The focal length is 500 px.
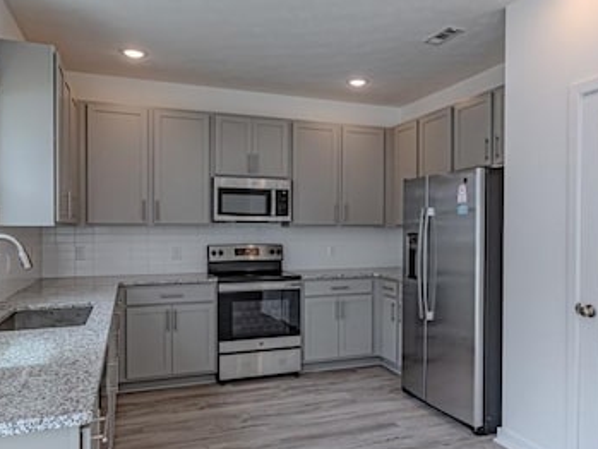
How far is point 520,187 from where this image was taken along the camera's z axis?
9.24 feet

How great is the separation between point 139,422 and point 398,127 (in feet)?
11.1

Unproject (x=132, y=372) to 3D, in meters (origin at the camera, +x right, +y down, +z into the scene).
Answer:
(-1.27, 1.14, 3.91)

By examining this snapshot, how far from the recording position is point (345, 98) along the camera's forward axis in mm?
5045

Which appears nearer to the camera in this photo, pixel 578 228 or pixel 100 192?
pixel 578 228

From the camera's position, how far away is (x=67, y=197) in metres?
3.30

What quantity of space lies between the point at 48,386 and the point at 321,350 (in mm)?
3226

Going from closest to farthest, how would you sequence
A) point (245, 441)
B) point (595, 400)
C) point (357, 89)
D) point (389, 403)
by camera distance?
point (595, 400), point (245, 441), point (389, 403), point (357, 89)

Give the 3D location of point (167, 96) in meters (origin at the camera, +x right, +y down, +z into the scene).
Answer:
(-1.17, -1.14, 4.58)

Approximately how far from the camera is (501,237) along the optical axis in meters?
3.10

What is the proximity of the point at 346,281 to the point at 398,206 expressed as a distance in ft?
3.15

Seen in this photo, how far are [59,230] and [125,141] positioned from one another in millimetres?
952

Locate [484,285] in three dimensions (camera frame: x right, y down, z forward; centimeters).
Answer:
(114, 38, 306)

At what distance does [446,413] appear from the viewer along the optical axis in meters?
3.38

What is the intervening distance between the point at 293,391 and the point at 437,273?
1509 millimetres

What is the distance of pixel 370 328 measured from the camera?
182 inches

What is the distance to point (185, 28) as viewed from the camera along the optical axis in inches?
129

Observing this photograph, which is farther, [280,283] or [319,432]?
[280,283]

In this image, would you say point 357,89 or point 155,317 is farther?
point 357,89

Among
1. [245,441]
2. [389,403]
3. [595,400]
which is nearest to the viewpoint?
[595,400]

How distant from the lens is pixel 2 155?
2696 mm

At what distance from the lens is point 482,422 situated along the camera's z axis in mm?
3081

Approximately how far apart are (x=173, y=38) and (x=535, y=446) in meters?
3.35
